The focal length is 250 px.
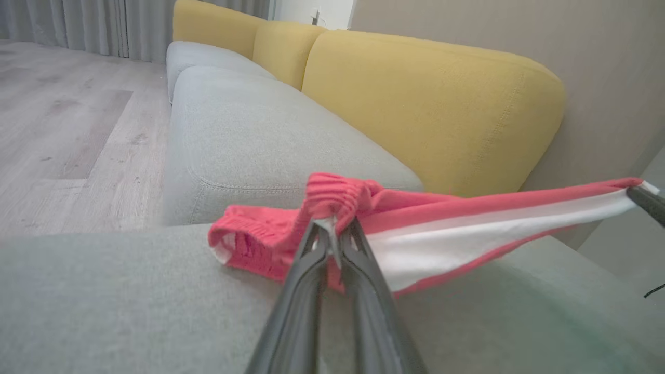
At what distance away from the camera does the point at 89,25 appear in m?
2.266

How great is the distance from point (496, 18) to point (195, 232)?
1134 millimetres

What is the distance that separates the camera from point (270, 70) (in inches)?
70.77

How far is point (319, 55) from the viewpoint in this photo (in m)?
1.251

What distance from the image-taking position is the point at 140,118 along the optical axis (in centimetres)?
132.2

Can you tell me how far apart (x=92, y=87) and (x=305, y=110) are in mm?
1689

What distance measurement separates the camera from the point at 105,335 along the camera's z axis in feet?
0.455

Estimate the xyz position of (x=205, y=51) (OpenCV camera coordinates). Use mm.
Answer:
(-817, -939, 1585)

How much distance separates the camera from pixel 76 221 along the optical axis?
66.4 cm

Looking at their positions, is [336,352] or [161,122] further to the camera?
[161,122]

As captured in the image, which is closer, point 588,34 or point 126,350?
point 126,350

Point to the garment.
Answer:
[467,223]

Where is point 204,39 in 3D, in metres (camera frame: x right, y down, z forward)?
(-1.112, -1.372, 2.133)

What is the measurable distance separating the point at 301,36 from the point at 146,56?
88.84 inches

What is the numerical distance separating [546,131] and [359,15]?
1310 millimetres

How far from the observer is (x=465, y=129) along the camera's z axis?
622 mm

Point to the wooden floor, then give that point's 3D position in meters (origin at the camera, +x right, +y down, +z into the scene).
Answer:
[67, 119], at (-1.239, -0.371, 1.116)

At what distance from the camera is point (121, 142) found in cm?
106.8

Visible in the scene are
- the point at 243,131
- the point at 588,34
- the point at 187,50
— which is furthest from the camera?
the point at 187,50
